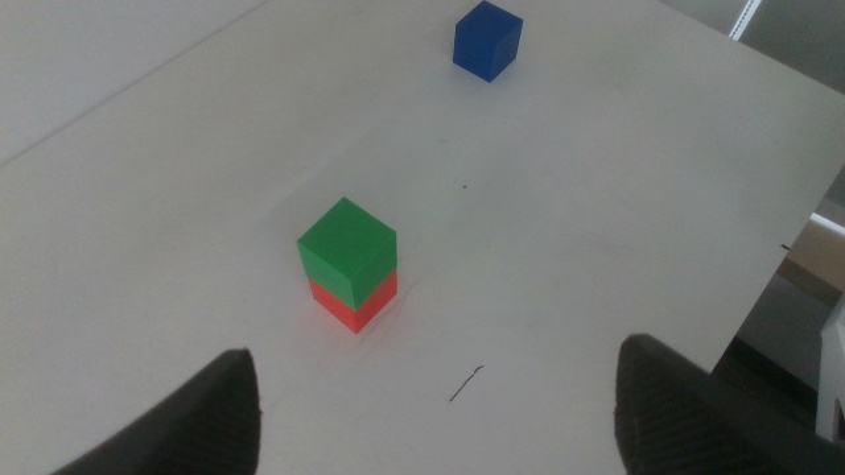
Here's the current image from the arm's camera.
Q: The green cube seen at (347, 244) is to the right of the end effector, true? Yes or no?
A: no
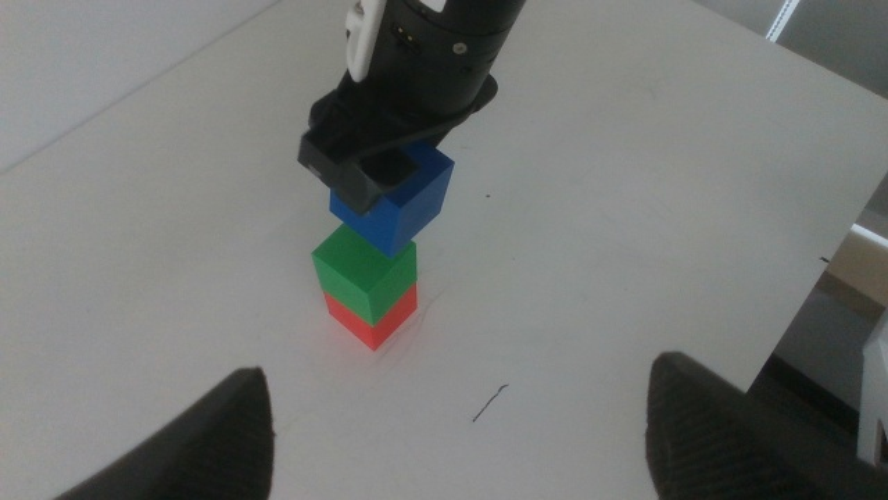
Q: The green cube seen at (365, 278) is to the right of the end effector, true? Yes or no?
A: no
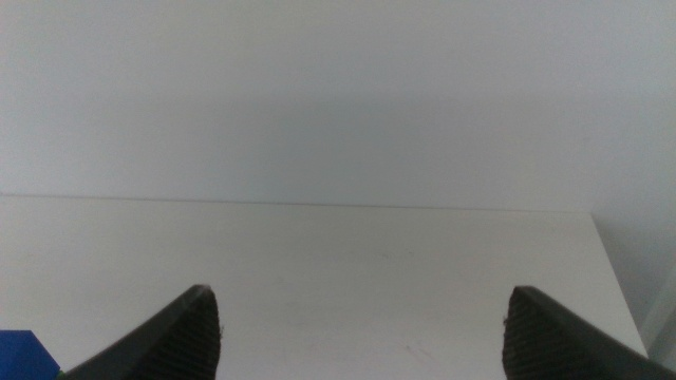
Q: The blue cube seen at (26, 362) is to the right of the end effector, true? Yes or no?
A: no
